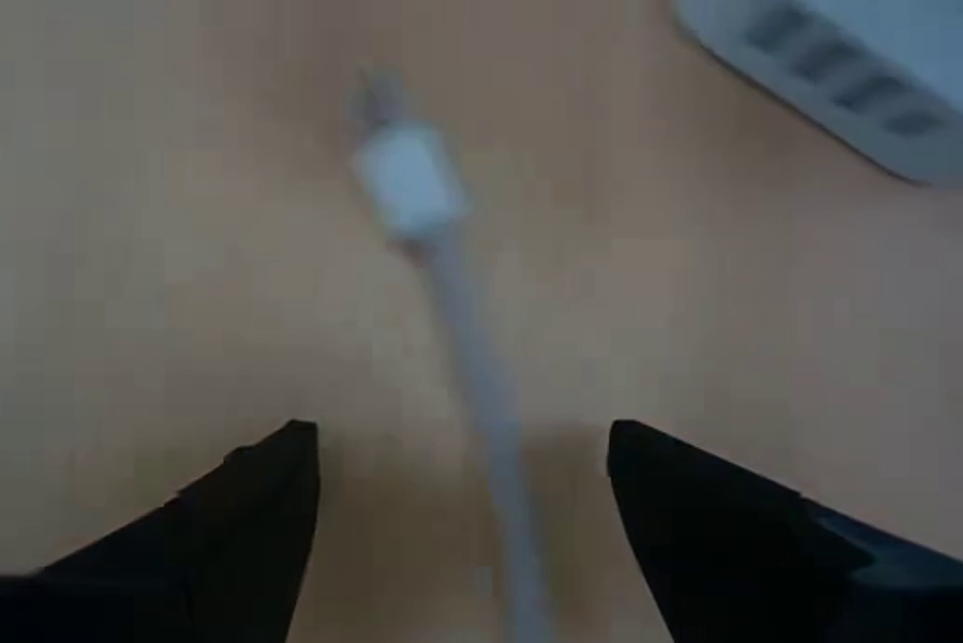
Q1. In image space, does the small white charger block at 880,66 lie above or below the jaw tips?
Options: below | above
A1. above

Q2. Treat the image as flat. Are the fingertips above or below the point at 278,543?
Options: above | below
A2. above

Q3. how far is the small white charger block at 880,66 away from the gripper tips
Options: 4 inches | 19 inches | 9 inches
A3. 4 inches

